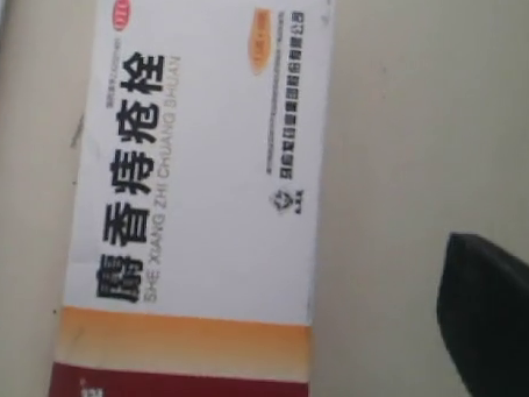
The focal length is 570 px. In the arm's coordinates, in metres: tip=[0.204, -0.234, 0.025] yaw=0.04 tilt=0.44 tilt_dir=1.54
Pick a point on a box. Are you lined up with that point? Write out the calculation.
Box: at (209, 168)
Going straight down, the gripper lands at: (225, 271)
Offset right in the picture: about -0.003 m
Offset up in the picture: about 0.022 m
Picture right, in the arm's axes = (cos(yaw), sin(yaw)) = (cos(0.04), sin(0.04)) = (0.999, 0.040)
Picture up, in the arm's axes = (-sin(yaw), cos(yaw)) = (-0.040, 0.999)
Move = offset right * picture right + offset up * picture up = -0.003 * (0.999, 0.040) + 0.022 * (-0.040, 0.999) = (-0.004, 0.022) m
Target = tip + move = (0.204, -0.234) + (-0.004, 0.022) = (0.200, -0.212) m
Length of the move = sqrt((-0.004)^2 + 0.022^2) = 0.022 m
Lined up (within 0.02 m)? 0.022 >= 0.02, so no
